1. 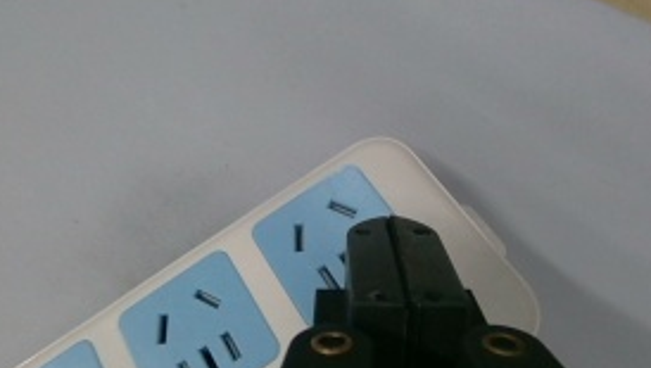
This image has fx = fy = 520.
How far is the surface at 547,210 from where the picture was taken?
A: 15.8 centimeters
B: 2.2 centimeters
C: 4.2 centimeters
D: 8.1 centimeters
A
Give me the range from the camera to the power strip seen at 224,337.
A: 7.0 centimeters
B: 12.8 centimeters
B
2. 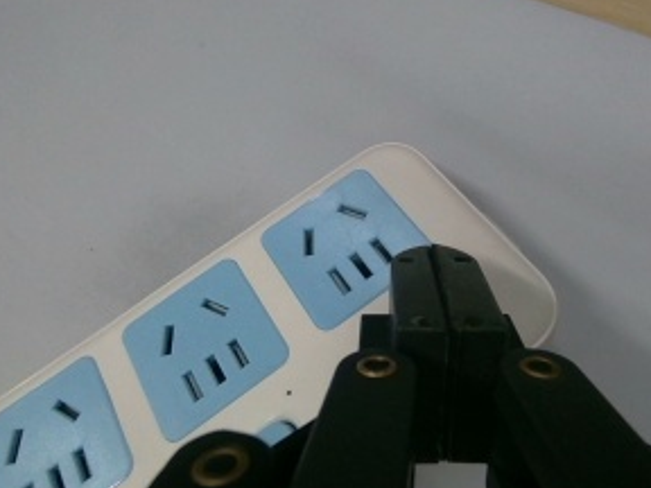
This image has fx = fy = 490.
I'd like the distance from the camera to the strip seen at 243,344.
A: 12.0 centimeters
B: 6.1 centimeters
A
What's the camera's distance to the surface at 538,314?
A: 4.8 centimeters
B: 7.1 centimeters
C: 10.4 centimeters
C
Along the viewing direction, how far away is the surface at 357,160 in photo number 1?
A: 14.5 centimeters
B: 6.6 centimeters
A
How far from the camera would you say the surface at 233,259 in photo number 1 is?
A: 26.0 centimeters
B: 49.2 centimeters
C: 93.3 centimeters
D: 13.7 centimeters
D
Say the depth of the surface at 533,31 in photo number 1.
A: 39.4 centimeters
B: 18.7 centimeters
B
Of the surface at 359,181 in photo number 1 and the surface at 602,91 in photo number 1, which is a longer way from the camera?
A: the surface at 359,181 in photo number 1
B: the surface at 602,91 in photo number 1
B
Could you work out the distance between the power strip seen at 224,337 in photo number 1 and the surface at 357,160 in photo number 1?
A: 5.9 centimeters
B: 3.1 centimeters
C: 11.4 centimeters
A
